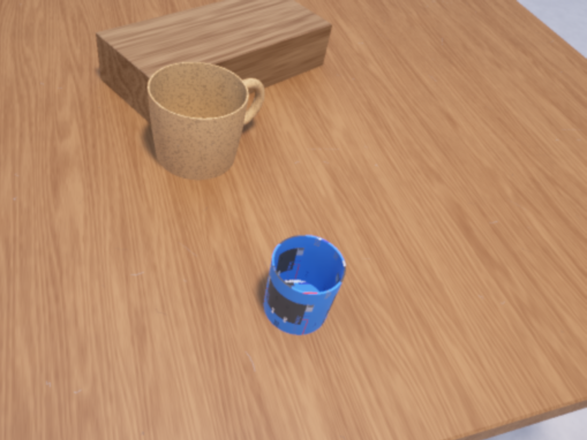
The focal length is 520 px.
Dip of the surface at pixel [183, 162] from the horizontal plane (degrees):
84
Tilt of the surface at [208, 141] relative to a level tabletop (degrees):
87
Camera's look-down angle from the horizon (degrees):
46
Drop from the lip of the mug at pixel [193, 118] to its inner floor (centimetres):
7.1
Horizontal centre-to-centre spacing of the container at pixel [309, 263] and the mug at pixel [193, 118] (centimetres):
19.5
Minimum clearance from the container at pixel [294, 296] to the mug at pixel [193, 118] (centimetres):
12.5
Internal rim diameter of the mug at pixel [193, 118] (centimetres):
8.5
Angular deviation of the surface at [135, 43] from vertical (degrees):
90
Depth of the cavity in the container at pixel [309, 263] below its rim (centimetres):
5.3
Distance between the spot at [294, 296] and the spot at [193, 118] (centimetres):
17.7
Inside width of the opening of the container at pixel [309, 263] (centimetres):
5.1
